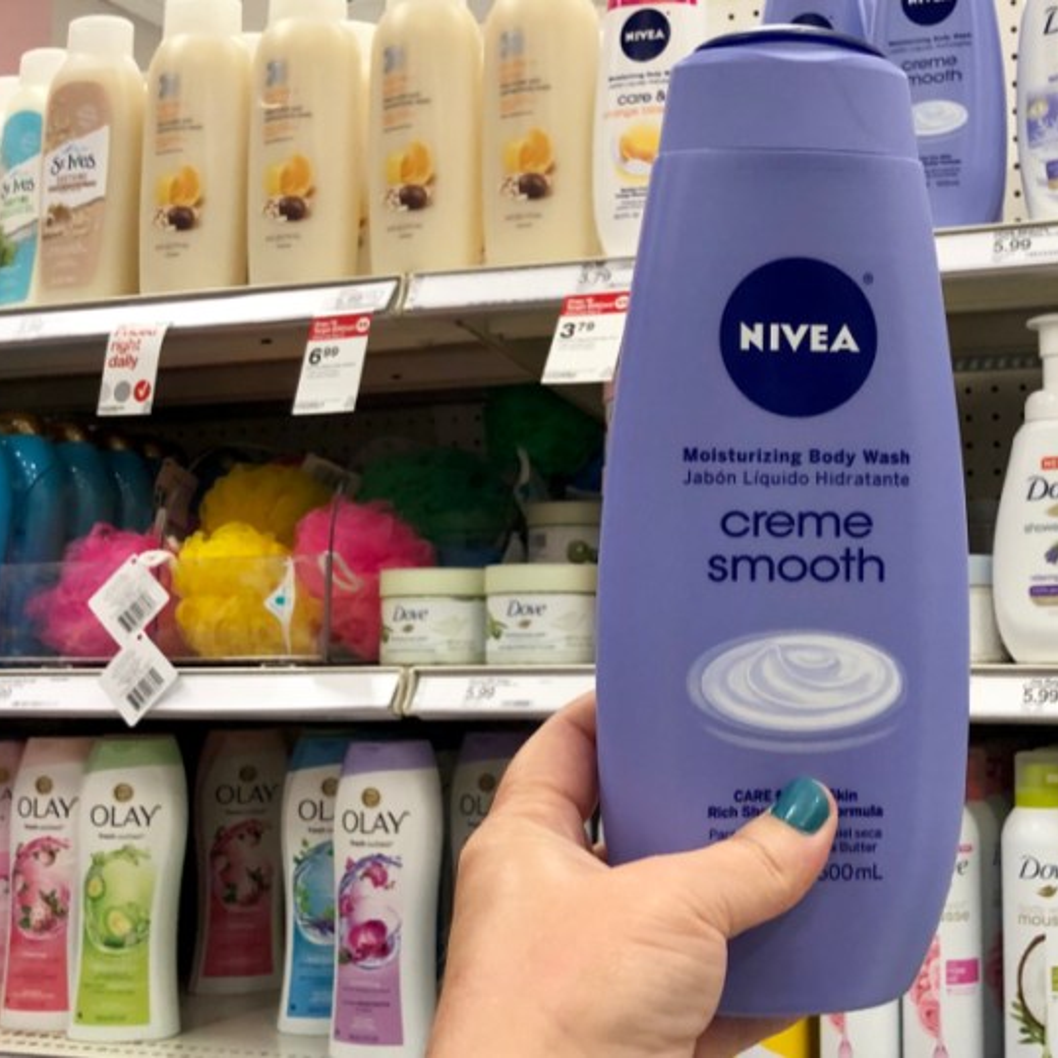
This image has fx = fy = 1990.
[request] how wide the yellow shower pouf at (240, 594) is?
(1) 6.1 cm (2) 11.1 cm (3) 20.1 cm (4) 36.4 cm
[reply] (2) 11.1 cm
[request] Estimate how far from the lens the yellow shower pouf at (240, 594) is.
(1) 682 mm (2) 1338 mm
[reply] (2) 1338 mm
